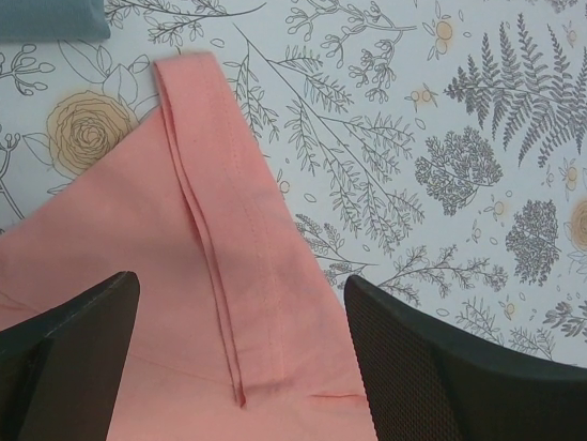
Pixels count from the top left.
Q1. whats the distance to the pink cloth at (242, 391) from the gripper fingers
Roughly is fine. Spell it out.
A1. four inches

